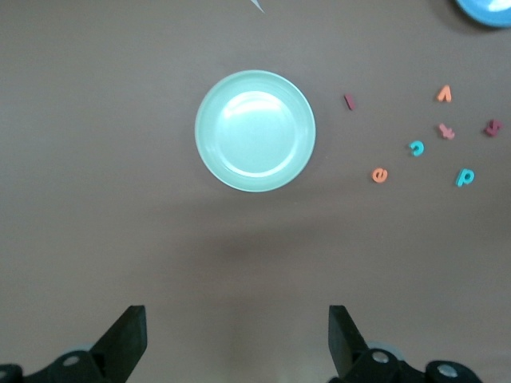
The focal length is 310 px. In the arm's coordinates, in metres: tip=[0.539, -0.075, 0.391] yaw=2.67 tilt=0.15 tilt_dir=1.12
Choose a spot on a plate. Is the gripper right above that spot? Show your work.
Plate: pixel (254, 121)
Spot straight below the gripper: (251, 177)
Offset right in the image ≈ 0.008 m
Offset up in the image ≈ 0.095 m
Image right, in the arm's axes = (cos(yaw), sin(yaw)) = (cos(2.67), sin(2.67)) = (-0.891, 0.454)
Image up, in the arm's axes = (-sin(yaw), cos(yaw)) = (-0.454, -0.891)
Move = offset right · image right + offset up · image up = 0.008 · (-0.891, 0.454) + 0.095 · (-0.454, -0.891) = (-0.050, -0.081) m
Target = tip + move = (0.539, -0.075) + (-0.050, -0.081) = (0.489, -0.156) m
Distance to move = √((-0.050)² + (-0.081)²) = 0.095 m
Lined up (within 0.02 m)? 0.095 ≥ 0.02, so no
